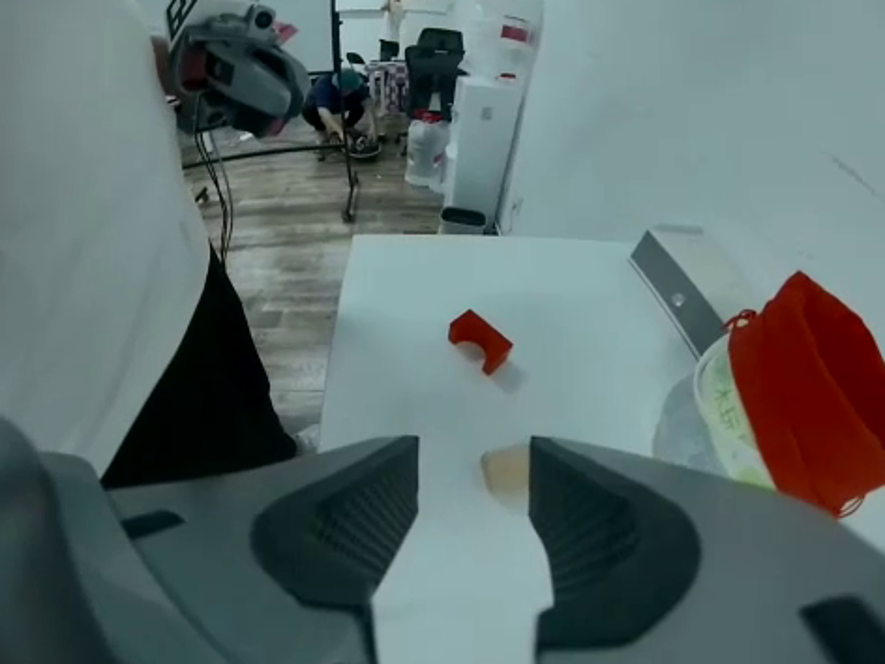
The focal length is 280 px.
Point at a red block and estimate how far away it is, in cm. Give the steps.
Pixel: (479, 338)
Endpoints: (456, 318), (503, 363)
Apparent size = √((503 - 456)² + (363 - 318)²) = 65 px
Real size ≈ 6.6 cm
Distance = focal length × real size / apparent size = 280 × 6.6 / 65 = 28.4 cm
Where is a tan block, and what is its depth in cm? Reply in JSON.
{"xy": [507, 469], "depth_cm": 19.7}
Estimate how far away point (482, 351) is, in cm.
29.9
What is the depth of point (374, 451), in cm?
8.5
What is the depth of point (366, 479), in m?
0.070
